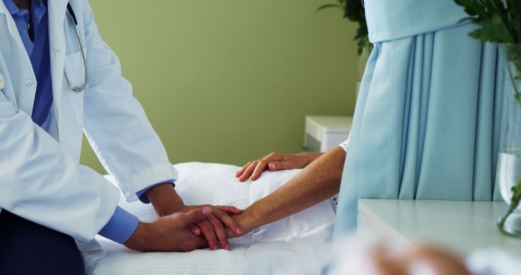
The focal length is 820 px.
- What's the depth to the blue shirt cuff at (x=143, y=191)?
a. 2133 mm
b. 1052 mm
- a
